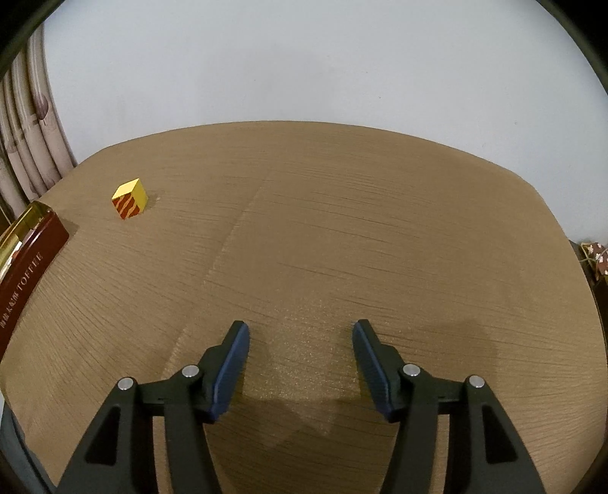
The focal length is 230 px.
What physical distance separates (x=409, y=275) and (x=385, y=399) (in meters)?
0.107

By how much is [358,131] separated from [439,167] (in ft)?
0.479

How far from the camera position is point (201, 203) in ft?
0.732

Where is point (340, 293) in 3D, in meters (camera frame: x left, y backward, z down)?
(-0.025, -0.151, 0.023)

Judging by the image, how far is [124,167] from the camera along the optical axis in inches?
13.21

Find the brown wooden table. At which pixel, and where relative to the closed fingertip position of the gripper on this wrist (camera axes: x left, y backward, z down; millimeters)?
(380, 228), offset (-64, -59, -62)

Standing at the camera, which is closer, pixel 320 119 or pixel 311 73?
pixel 311 73

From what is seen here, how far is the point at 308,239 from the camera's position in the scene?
0.182 metres

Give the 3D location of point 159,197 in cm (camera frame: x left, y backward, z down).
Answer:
(17.4, -24.2, -7.5)

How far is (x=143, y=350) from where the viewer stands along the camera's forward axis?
124mm

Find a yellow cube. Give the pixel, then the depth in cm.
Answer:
[130, 198], 20.2 cm

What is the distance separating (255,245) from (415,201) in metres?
0.160

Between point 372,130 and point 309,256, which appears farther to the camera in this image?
point 372,130

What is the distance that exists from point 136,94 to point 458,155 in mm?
739

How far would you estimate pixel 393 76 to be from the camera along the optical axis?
28.8 centimetres

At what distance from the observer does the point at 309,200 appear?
0.215m

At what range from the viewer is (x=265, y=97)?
37.4cm

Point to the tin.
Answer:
[27, 251]

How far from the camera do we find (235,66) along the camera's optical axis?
1.075ft

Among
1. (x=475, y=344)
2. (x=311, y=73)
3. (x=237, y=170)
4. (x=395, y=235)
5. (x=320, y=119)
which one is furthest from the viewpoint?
(x=320, y=119)
